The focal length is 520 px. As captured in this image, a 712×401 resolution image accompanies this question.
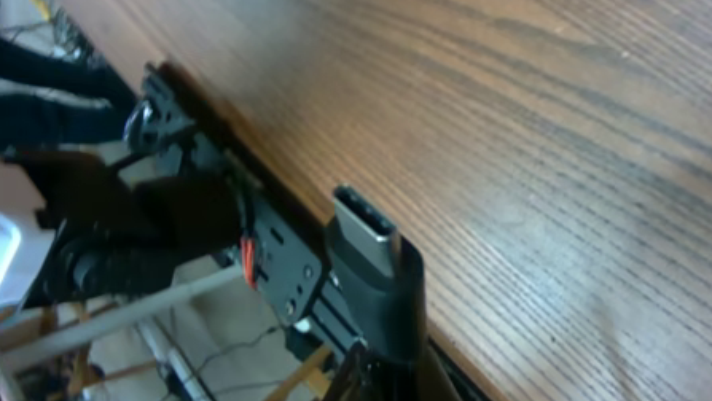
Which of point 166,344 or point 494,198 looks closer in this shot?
point 494,198

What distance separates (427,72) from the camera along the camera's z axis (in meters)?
0.287

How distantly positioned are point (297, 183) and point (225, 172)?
0.053m

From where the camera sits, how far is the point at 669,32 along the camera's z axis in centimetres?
20.1

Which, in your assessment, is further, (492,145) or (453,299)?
(453,299)

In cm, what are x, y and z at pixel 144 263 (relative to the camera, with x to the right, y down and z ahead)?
(-12.1, 3.6, 31.3)

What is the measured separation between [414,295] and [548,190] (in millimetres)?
195

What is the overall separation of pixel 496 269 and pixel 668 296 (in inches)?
3.51

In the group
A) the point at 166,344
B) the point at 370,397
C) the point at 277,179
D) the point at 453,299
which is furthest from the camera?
the point at 166,344

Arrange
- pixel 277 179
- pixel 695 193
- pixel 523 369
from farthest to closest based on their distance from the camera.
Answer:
pixel 277 179
pixel 523 369
pixel 695 193

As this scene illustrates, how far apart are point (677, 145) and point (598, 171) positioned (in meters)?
0.037

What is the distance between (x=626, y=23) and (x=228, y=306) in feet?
6.757

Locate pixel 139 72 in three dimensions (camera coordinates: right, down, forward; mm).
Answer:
(-204, -122, 507)

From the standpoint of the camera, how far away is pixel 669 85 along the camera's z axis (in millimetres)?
205

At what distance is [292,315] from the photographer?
38.2cm

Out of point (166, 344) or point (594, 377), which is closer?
point (594, 377)

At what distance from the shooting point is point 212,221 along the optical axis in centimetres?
35.9

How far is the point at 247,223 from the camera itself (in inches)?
15.01

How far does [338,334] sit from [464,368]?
0.091 metres

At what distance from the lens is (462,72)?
0.272m

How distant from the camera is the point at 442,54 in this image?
0.912 feet

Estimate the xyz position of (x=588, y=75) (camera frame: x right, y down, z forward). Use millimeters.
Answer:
(108, -58, 228)

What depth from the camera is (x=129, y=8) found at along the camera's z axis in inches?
19.33
